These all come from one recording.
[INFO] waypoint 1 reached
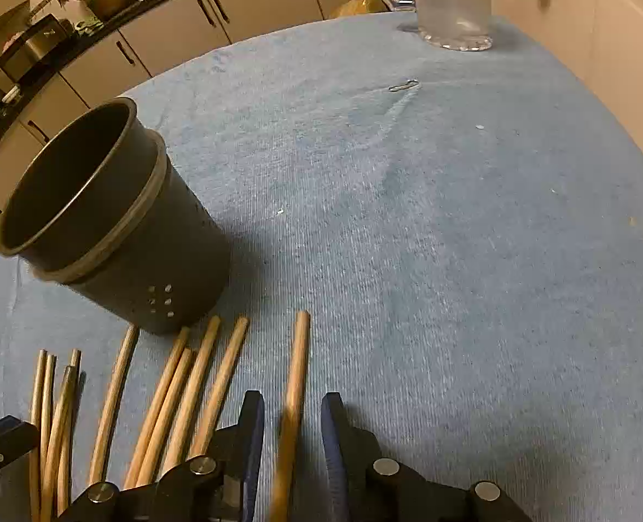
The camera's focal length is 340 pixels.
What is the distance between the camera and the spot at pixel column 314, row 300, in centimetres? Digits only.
15.9
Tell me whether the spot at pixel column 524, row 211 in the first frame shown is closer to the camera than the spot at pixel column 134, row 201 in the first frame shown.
Nope.
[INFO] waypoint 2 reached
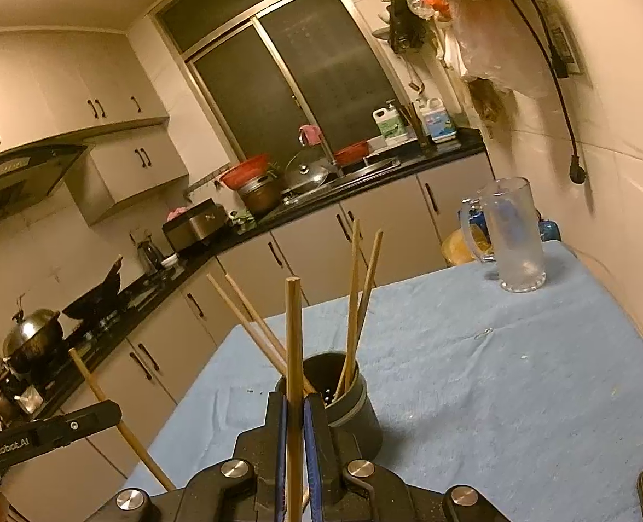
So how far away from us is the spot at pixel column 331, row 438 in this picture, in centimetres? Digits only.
8.9
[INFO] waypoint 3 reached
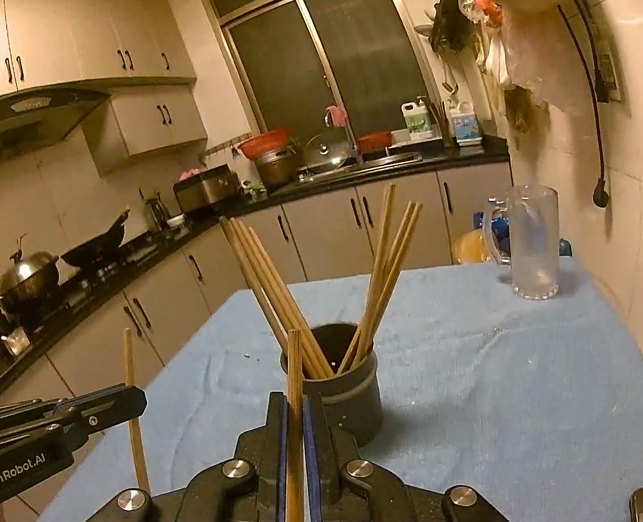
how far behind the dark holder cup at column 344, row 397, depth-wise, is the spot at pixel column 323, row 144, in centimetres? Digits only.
175.3
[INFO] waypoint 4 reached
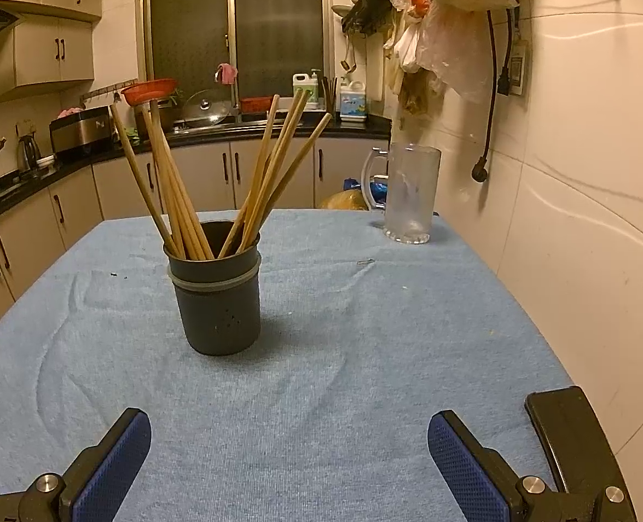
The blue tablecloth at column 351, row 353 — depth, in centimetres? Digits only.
29.9
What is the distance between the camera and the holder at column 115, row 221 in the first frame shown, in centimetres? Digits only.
10.2
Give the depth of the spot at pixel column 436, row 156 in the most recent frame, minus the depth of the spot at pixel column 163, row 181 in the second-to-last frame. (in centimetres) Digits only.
-156.2
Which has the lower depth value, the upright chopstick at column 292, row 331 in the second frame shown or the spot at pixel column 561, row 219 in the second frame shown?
upright chopstick at column 292, row 331 in the second frame shown
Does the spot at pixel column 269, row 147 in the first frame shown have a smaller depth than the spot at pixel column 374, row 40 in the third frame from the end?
Yep.
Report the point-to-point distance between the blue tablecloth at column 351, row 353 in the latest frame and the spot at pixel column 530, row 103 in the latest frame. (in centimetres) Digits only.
55.9
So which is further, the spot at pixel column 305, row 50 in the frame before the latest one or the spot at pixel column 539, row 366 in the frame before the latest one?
spot at pixel column 305, row 50 in the frame before the latest one
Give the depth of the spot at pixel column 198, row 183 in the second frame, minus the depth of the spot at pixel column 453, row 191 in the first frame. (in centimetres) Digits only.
198.2
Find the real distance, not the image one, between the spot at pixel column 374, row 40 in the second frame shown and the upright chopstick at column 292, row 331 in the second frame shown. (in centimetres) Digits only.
203.4
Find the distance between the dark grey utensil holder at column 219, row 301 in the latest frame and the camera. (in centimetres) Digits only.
25.9
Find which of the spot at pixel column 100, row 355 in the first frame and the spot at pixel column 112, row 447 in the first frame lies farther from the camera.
spot at pixel column 100, row 355 in the first frame
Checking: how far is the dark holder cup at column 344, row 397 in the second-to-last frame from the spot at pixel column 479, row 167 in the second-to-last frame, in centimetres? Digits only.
132.9
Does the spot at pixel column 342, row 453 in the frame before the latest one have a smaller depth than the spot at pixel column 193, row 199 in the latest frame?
Yep.
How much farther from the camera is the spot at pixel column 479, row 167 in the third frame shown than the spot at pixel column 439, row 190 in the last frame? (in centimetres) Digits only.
33.6
